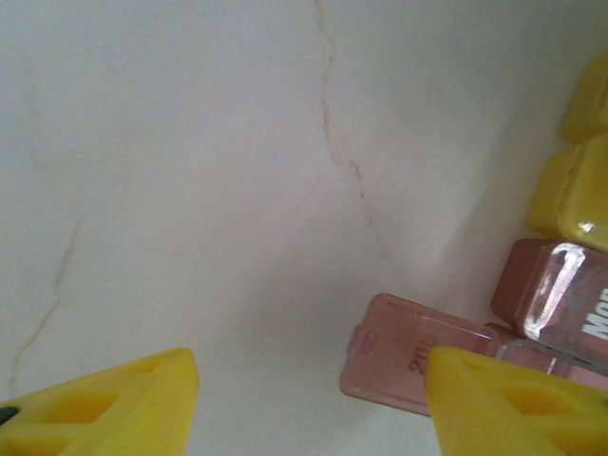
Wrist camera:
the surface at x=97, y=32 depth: 14.0 centimetres
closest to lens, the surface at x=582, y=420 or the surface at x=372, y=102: the surface at x=582, y=420
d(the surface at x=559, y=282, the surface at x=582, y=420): 4.8 centimetres
